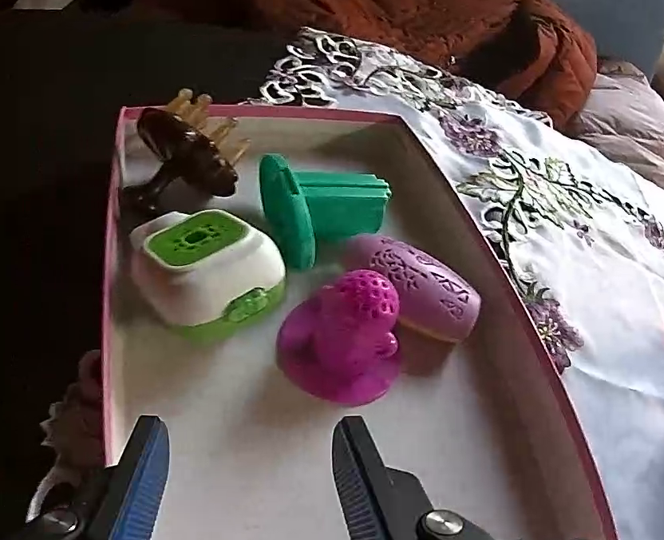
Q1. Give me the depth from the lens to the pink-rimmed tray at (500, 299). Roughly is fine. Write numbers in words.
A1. Twenty-four centimetres

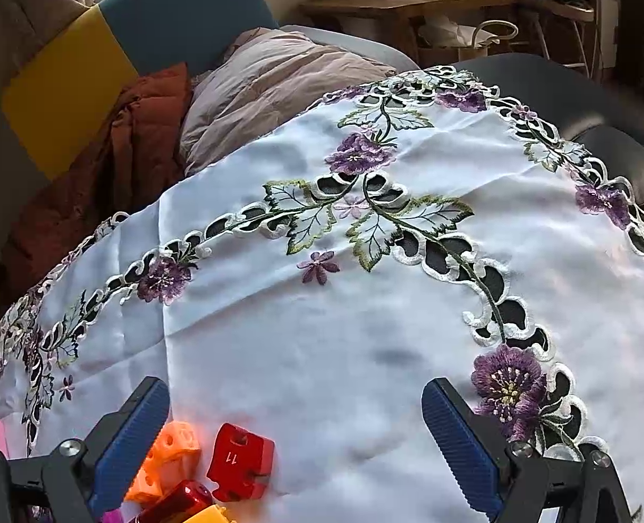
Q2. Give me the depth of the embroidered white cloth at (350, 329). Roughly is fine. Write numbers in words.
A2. Nineteen centimetres

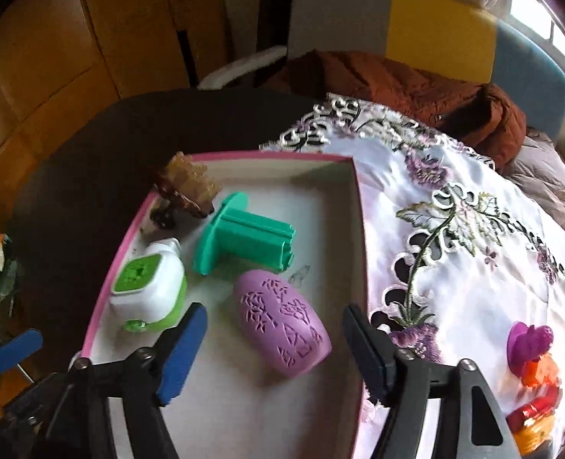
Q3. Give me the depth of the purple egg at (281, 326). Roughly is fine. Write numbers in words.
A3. Twelve centimetres

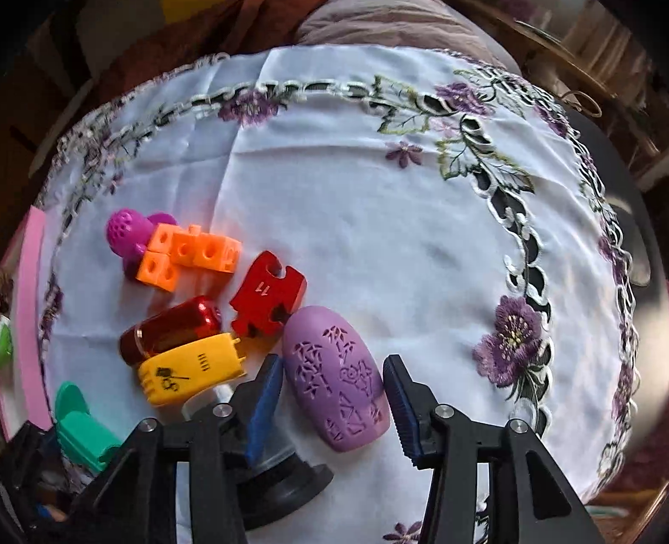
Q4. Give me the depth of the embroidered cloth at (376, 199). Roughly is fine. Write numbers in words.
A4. Sixteen centimetres

